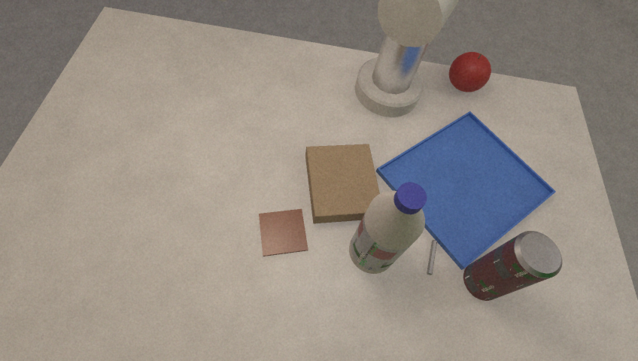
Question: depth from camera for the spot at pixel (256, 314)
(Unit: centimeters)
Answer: 46.2 centimetres.

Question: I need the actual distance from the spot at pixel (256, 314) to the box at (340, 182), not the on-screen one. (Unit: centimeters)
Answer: 21.3 centimetres.

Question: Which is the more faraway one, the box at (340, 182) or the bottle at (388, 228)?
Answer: The box.

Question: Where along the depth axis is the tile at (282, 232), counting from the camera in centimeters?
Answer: 51.3 centimetres.

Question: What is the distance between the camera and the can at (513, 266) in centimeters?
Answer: 40.2 centimetres.

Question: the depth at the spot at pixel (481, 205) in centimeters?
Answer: 56.8 centimetres.

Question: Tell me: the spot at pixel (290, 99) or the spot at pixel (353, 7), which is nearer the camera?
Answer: The spot at pixel (290, 99).

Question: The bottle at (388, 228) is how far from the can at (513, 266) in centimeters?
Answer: 14.8 centimetres.

